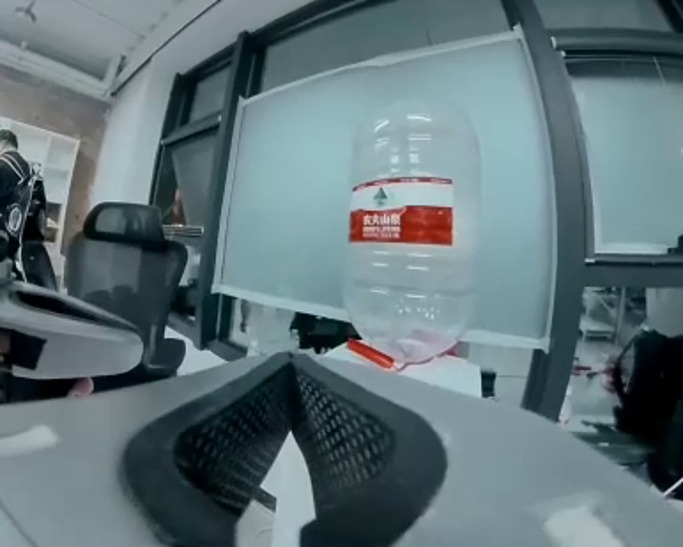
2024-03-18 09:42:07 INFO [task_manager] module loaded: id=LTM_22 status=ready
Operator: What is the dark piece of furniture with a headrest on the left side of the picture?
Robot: An office chair
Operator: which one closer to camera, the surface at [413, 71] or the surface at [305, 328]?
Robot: The surface at [413, 71].
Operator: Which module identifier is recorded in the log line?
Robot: LTM_22
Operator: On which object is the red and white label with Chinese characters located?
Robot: On a clear plastic bottle
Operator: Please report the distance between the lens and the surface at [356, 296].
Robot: 0.471 m.
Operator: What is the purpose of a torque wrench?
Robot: A torque wrench is used to tighten a fastener to a specified torque.
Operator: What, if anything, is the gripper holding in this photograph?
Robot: Nothing
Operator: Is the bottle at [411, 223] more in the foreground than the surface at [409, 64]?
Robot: Yes.
